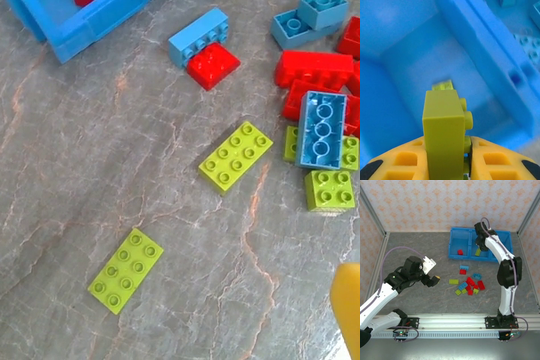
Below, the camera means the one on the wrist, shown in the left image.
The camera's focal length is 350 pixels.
The flat yellow-green lego at (126, 270) is how far from the camera?
11 inches
